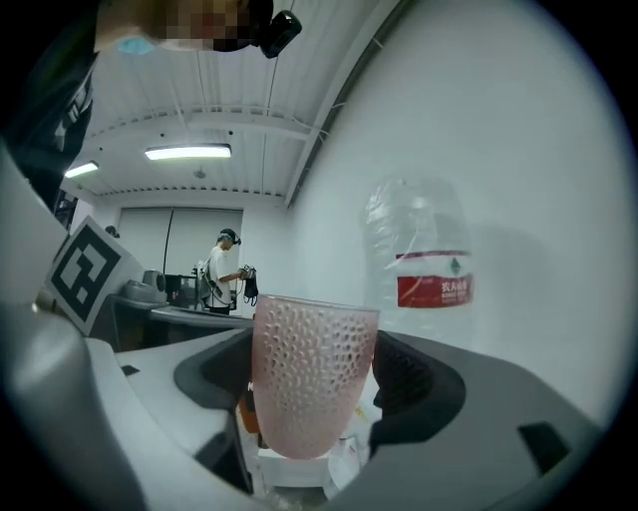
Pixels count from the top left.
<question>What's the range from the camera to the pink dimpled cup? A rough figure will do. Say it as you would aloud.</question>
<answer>Six centimetres.</answer>
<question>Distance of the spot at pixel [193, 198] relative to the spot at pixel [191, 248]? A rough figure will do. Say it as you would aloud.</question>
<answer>One hundred five centimetres.</answer>
